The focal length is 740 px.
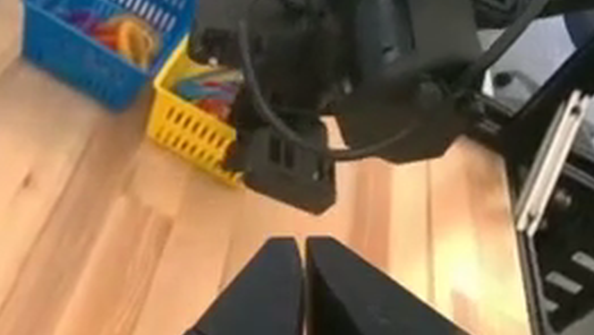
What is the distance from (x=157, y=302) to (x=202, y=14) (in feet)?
0.610

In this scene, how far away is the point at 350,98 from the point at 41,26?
277 millimetres

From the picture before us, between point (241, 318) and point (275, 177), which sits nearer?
point (241, 318)

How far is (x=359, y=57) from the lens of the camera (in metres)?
0.353

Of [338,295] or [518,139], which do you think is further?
[518,139]

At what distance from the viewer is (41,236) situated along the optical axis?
0.455 m

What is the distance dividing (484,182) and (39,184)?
0.464 meters

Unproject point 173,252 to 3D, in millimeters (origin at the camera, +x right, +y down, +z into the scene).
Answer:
(-86, 58, 501)

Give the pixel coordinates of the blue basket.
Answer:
(96, 23)

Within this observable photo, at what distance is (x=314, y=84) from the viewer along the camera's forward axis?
43.5cm

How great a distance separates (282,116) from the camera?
1.441ft

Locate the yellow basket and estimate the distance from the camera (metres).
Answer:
(189, 121), 0.540 metres

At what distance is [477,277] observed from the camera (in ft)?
2.160

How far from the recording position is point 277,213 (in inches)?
22.88

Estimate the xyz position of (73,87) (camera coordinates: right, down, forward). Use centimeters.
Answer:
(-17.4, -6.3, 55.7)

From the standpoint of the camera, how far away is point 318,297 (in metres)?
0.089

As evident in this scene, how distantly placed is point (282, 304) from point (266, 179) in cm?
32.7

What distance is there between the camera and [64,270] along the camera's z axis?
1.470 feet

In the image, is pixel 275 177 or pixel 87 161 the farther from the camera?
pixel 87 161
